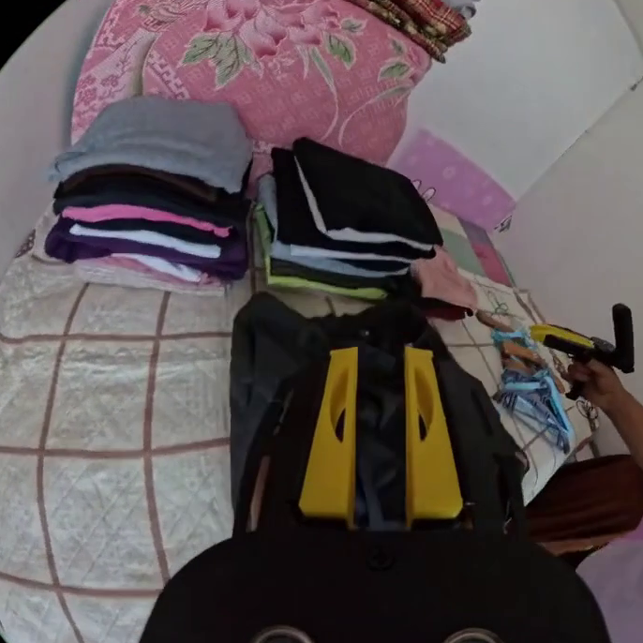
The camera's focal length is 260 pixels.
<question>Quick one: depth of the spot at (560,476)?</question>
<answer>85.4cm.</answer>
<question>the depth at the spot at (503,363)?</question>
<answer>89.7cm.</answer>
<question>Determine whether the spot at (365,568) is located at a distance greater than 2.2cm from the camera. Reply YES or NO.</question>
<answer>YES.</answer>
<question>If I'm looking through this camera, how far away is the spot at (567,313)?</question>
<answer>135.0cm.</answer>
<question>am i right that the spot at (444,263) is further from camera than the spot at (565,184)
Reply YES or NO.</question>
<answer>NO.</answer>
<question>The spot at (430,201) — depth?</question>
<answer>164.2cm.</answer>
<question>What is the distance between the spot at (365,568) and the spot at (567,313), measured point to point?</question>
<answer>218.1cm.</answer>
